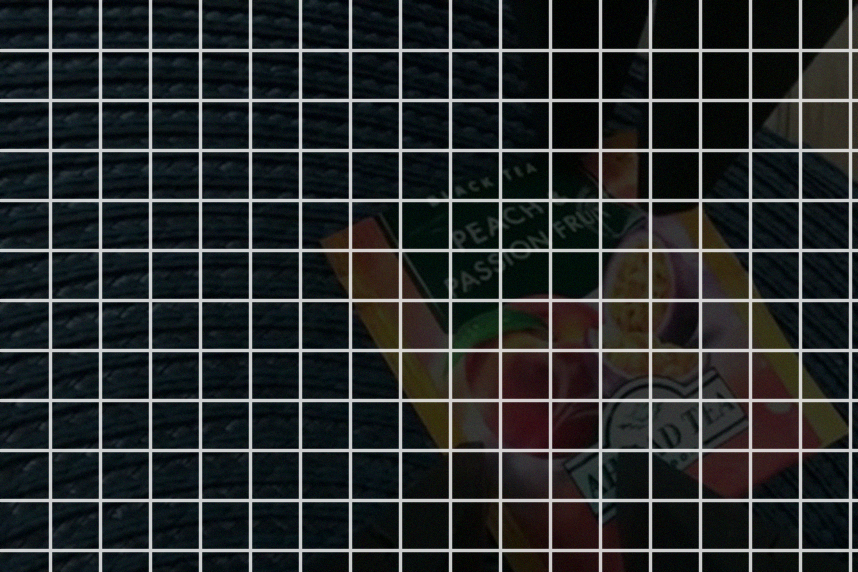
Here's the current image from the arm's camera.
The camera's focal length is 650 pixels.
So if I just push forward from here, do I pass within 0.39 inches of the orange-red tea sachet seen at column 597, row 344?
no
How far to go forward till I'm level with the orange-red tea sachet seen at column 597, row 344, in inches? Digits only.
0.3
